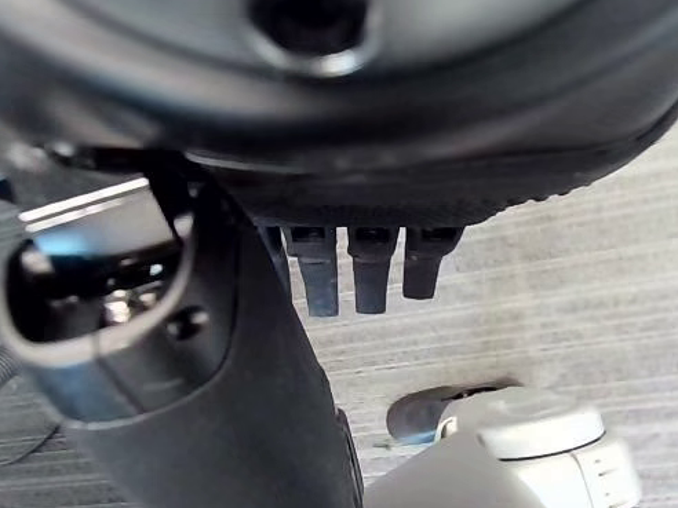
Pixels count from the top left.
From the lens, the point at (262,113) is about 2.1 inches away.
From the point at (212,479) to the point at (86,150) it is 1.9 inches.
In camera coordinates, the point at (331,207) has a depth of 3.2 inches.
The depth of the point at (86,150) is 2.0 inches.
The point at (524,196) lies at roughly 3.2 inches from the camera.
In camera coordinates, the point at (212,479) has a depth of 2.5 inches.
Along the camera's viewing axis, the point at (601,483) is 8.7 inches out.
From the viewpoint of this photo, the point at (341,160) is 2.5 inches away.
